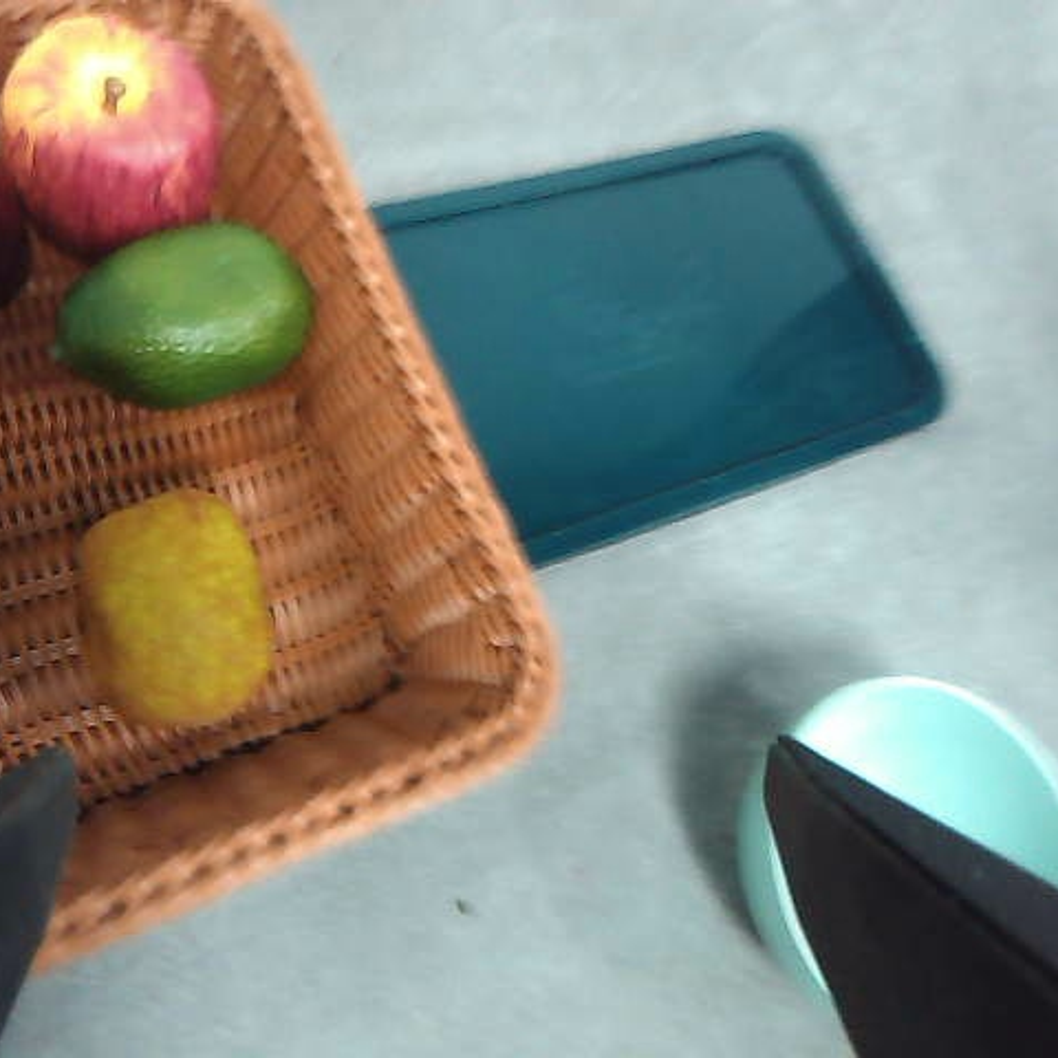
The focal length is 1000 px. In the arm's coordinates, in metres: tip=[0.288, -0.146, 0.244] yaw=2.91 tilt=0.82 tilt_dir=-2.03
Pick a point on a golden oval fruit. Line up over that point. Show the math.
Golden oval fruit: at (177, 607)
Spot straight below the gripper: (270, 909)
Gap right in the image ≈ -0.036 m
Gap up in the image ≈ 0.076 m
Image right, in the arm's axes = (cos(yaw), sin(yaw)) = (cos(2.91), sin(2.91)) = (-0.973, 0.230)
Image up, in the arm's axes = (-sin(yaw), cos(yaw)) = (-0.230, -0.973)
Move = gap right × image right + gap up × image up = -0.036 × (-0.973, 0.230) + 0.076 × (-0.230, -0.973) = (0.018, -0.082) m
Goal = tip + move = (0.288, -0.146) + (0.018, -0.082) = (0.306, -0.228) m
Length of the move = √(0.018² + (-0.082)²) = 0.084 m
Lined up to begin with (within 0.02 m)? 0.084 ≥ 0.02, so no
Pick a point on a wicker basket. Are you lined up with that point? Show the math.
Wicker basket: at (430, 574)
Spot straight below the gripper: (270, 909)
Gap right in the image ≈ 0.043 m
Gap up in the image ≈ 0.101 m
Image right, in the arm's axes = (cos(yaw), sin(yaw)) = (cos(2.91), sin(2.91)) = (-0.973, 0.230)
Image up, in the arm's axes = (-sin(yaw), cos(yaw)) = (-0.230, -0.973)
Move = gap right × image right + gap up × image up = 0.043 × (-0.973, 0.230) + 0.101 × (-0.230, -0.973) = (-0.065, -0.088) m
Goal = tip + move = (0.288, -0.146) + (-0.065, -0.088) = (0.223, -0.234) m
Length of the move = √((-0.065)² + (-0.088)²) = 0.109 m
Lined up (within 0.02 m)? 0.109 ≥ 0.02, so no
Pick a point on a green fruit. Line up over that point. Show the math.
Green fruit: at (190, 314)
Spot straight below the gripper: (270, 909)
Gap right in the image ≈ -0.040 m
Gap up in the image ≈ 0.171 m
Image right, in the arm's axes = (cos(yaw), sin(yaw)) = (cos(2.91), sin(2.91)) = (-0.973, 0.230)
Image up, in the arm's axes = (-sin(yaw), cos(yaw)) = (-0.230, -0.973)
Move = gap right × image right + gap up × image up = -0.040 × (-0.973, 0.230) + 0.171 × (-0.230, -0.973) = (0.000, -0.176) m
Goal = tip + move = (0.288, -0.146) + (0.000, -0.176) = (0.288, -0.322) m
Length of the move = √(0.000² + (-0.176)²) = 0.176 m
Lined up to begin with (within 0.02 m)? 0.176 ≥ 0.02, so no
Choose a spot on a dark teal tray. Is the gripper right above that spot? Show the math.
Dark teal tray: at (653, 333)
Spot straight below the gripper: (270, 909)
Gap right in the image ≈ 0.151 m
Gap up in the image ≈ 0.235 m
Image right, in the arm's axes = (cos(yaw), sin(yaw)) = (cos(2.91), sin(2.91)) = (-0.973, 0.230)
Image up, in the arm's axes = (-sin(yaw), cos(yaw)) = (-0.230, -0.973)
Move = gap right × image right + gap up × image up = 0.151 × (-0.973, 0.230) + 0.235 × (-0.230, -0.973) = (-0.201, -0.194) m
Goal = tip + move = (0.288, -0.146) + (-0.201, -0.194) = (0.087, -0.340) m
Length of the move = √((-0.201)² + (-0.194)²) = 0.279 m
Lined up (within 0.02 m)? 0.279 ≥ 0.02, so no
